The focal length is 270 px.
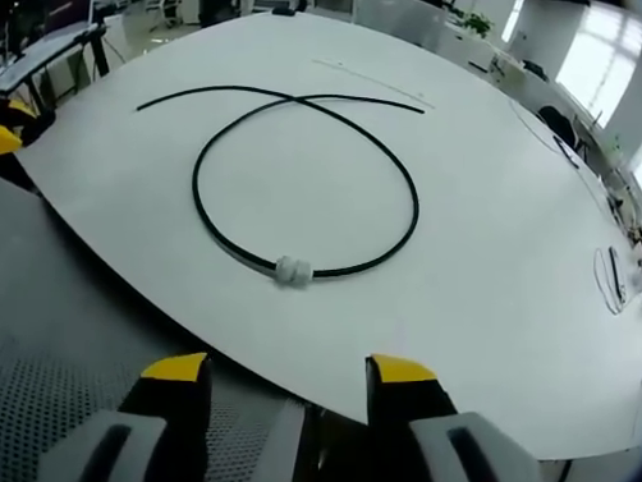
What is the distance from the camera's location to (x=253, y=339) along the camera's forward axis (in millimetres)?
201

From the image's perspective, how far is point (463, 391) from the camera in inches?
7.95

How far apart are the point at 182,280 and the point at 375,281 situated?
17.6 cm

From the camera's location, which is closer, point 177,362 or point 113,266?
point 177,362

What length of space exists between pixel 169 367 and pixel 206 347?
12.1 centimetres

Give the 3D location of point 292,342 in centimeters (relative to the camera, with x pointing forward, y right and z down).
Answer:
(20.6, -2.2, 8.1)

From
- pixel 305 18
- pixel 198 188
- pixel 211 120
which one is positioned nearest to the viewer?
pixel 198 188

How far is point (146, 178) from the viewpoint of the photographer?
26.5 centimetres

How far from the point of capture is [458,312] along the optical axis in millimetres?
246

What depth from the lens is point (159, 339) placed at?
0.185m

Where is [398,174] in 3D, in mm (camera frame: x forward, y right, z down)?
(336, 102, -86)

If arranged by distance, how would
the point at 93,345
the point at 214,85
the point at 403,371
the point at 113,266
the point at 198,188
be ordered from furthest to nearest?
1. the point at 214,85
2. the point at 198,188
3. the point at 113,266
4. the point at 93,345
5. the point at 403,371

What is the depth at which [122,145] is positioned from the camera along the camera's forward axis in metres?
0.288

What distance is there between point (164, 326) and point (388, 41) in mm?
1058

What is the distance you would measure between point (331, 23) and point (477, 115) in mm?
685

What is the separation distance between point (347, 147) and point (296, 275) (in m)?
0.203

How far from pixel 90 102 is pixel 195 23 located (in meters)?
3.769

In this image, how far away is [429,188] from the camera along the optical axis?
33.4cm

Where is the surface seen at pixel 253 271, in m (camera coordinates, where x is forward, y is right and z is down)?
(0.232, -0.059, 0.027)

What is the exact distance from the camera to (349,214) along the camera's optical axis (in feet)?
0.935

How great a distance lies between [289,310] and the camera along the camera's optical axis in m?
0.220

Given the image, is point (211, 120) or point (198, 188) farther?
point (211, 120)
